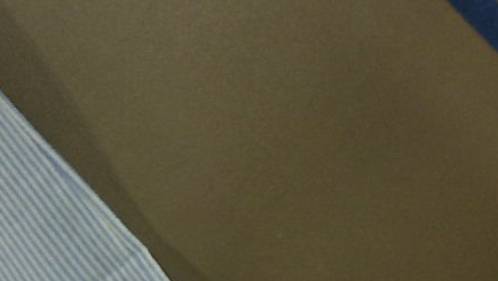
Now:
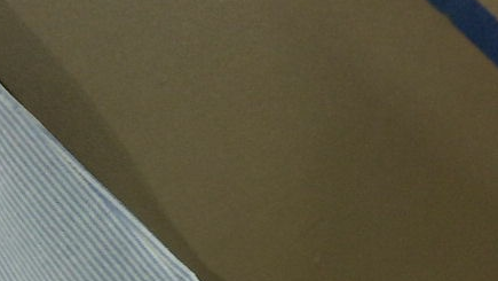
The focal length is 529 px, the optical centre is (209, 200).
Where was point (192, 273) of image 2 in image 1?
[145, 247]
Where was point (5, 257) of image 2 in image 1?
out of view
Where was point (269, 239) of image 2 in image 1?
[229, 211]
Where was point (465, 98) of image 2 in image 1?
[444, 65]
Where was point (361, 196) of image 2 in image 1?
[329, 168]
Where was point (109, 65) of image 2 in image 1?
[65, 18]
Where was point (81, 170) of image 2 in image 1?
[30, 130]
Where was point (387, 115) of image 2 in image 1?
[361, 81]
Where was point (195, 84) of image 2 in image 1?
[156, 41]
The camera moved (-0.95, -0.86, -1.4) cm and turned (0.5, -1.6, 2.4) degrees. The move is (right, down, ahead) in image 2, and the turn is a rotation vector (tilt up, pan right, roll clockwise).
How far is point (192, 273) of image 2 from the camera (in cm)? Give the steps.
In image 1: (145, 247)
Lens distortion: small
With the camera's turn undone = (145, 247) rotated by (-0.5, 1.6, -2.4) degrees = (162, 254)
Disparity in x = 162 - 192 = -30 px
Pixels from centre = 162 - 209 = -47 px
Depth = (focal length * move right - pixels from centre * move ahead) / disparity = (529 * (-0.95) - (-47) * (-1.4)) / (-30) = (-502.55 - 65.8) / (-30) = -568.35 / (-30) = 18.9 cm
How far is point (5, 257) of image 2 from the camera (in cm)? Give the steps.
In image 1: out of view, so can't triangulate
Estimated depth: about 20.2 cm
